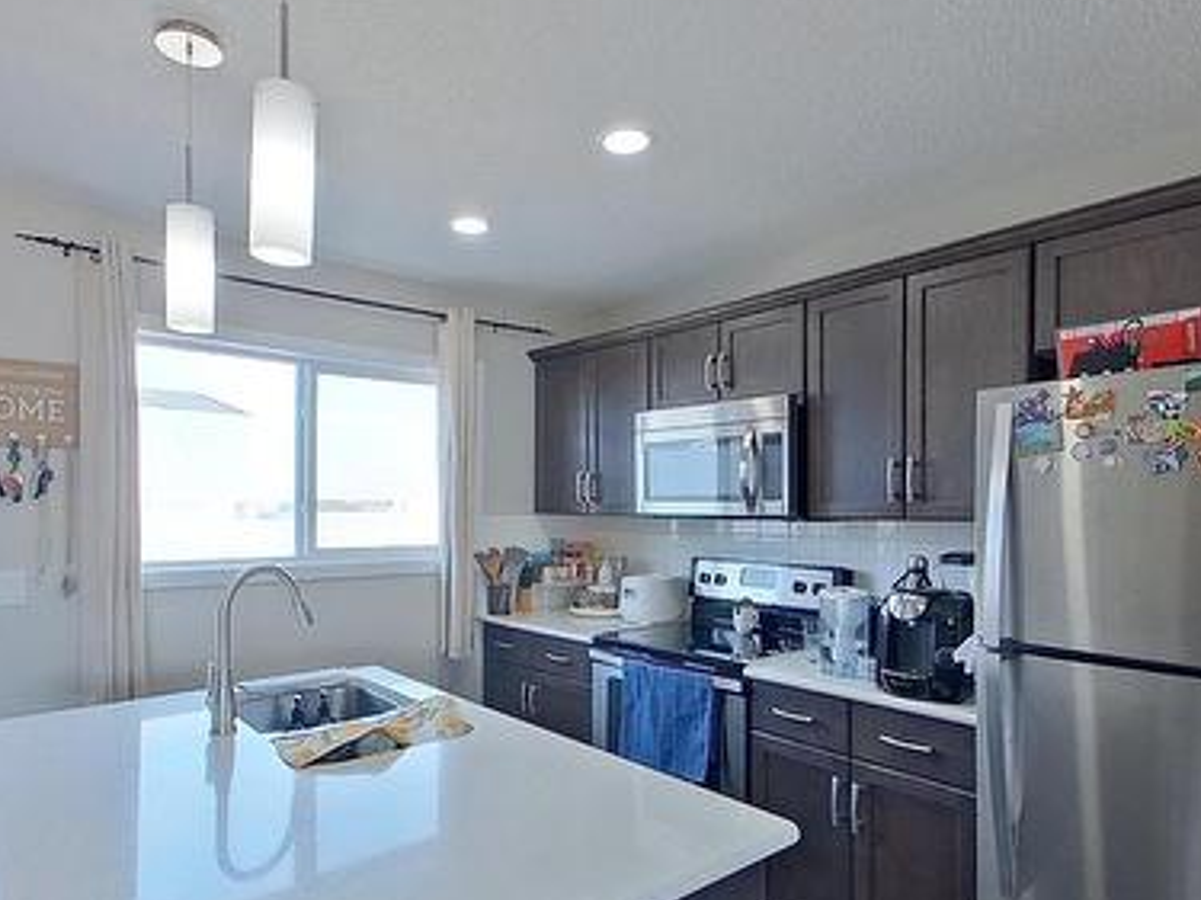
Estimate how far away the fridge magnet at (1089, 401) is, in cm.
167.6
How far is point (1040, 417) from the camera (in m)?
1.767
